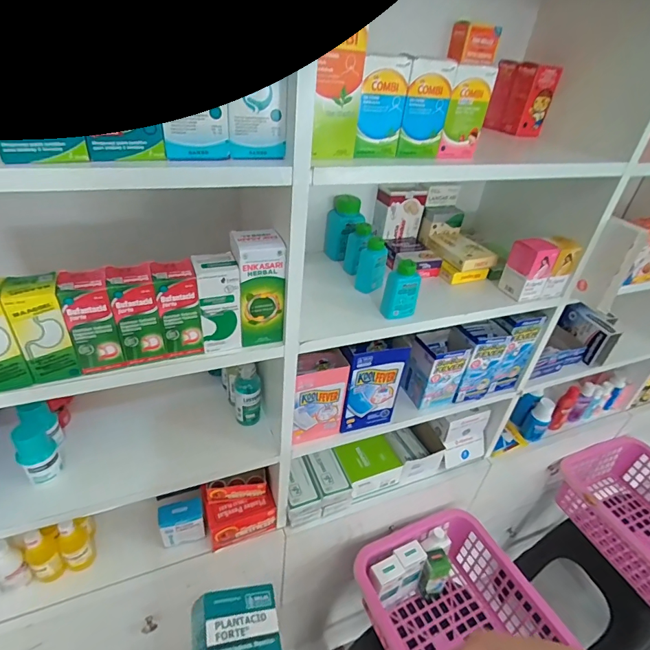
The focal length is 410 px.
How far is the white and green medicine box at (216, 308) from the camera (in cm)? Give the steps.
Edge pixels: (213, 254), (227, 351)
True span ~ 11.4 cm
Span in pixels = sqrt((227 - 213)**2 + (351 - 254)**2) = 98 px
Depth = focal length * true span / span in pixels = 410 * 11.4 / 98 = 47.7 cm
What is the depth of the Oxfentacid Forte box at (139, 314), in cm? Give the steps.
Edge pixels: (126, 266), (145, 363)
True span ~ 10.8 cm
Span in pixels = sqrt((145 - 126)**2 + (363 - 266)**2) = 99 px
Depth = focal length * true span / span in pixels = 410 * 10.8 / 99 = 44.7 cm
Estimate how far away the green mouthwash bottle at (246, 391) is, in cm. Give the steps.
Edge pixels: (247, 364), (247, 426)
True span ~ 10.1 cm
Span in pixels = 426 - 364 = 62 px
Depth = focal length * true span / span in pixels = 410 * 10.1 / 62 = 66.8 cm
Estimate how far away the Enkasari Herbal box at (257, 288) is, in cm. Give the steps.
Edge pixels: (256, 230), (269, 343)
True span ~ 13.7 cm
Span in pixels = sqrt((269 - 256)**2 + (343 - 230)**2) = 114 px
Depth = focal length * true span / span in pixels = 410 * 13.7 / 114 = 49.3 cm
